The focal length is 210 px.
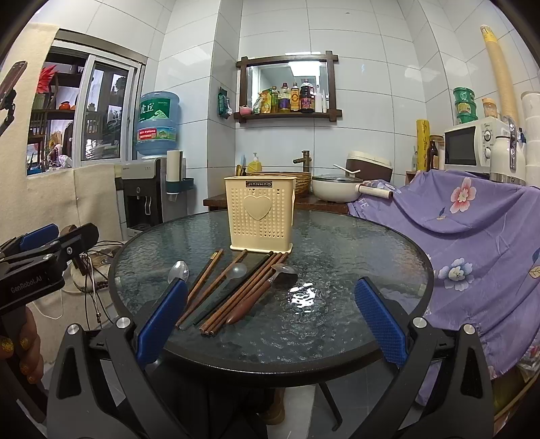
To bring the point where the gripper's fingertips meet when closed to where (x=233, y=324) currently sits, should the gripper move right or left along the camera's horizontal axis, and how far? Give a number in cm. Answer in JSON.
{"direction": "left", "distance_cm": 4.5}

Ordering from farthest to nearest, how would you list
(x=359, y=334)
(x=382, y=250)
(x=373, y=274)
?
(x=382, y=250)
(x=373, y=274)
(x=359, y=334)

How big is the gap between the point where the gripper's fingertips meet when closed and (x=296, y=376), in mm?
116

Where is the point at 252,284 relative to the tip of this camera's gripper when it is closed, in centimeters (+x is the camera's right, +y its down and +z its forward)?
(-2.8, 6.5, 17.9)

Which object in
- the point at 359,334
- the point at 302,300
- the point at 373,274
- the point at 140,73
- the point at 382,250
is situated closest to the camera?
the point at 359,334

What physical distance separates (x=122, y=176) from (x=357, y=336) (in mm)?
1344

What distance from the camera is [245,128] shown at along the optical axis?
1473 mm

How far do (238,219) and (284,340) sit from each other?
28.0 cm

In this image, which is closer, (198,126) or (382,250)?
(382,250)

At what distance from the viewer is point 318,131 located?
135.1 centimetres

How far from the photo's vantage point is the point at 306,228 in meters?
0.62

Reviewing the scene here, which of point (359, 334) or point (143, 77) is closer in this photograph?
point (359, 334)

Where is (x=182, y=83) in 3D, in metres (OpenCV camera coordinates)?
(-0.587, -0.902, 1.091)

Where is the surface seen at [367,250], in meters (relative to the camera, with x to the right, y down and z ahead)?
(0.230, 0.076, 0.447)

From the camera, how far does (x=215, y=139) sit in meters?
1.24

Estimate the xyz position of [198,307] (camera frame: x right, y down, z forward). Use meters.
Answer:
(-0.096, 0.120, 0.250)

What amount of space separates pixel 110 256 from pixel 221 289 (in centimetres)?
57.7

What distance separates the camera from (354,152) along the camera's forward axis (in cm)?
116.6

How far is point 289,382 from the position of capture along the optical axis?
153mm

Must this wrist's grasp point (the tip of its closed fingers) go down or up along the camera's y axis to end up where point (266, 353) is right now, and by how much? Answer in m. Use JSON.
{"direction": "down", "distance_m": 0.103}

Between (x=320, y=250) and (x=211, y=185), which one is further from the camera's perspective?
(x=211, y=185)

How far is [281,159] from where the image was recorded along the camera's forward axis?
1464 millimetres

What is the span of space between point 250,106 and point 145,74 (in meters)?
0.86

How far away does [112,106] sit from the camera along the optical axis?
35.76 inches

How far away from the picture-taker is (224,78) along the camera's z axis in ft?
3.95

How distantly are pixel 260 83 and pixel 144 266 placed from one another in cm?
153.7

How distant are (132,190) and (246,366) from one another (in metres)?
1.20
